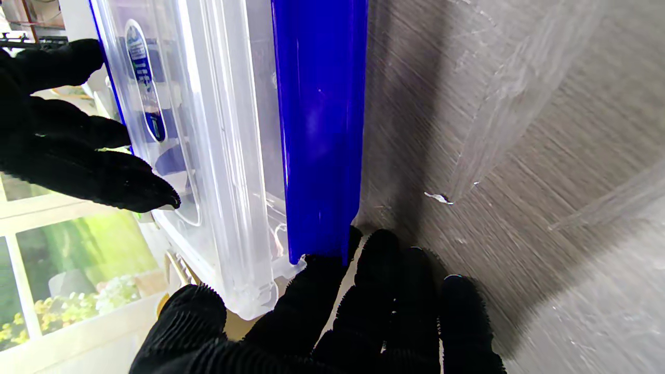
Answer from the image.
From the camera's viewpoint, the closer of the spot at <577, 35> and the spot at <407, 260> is the spot at <577, 35>.
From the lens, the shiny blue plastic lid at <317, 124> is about 93 millimeters away.
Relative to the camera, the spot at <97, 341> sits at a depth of 414 millimeters.
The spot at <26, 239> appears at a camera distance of 463 millimeters.
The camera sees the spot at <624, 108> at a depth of 72 millimeters.
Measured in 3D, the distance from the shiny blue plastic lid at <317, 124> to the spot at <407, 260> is 72 millimeters.
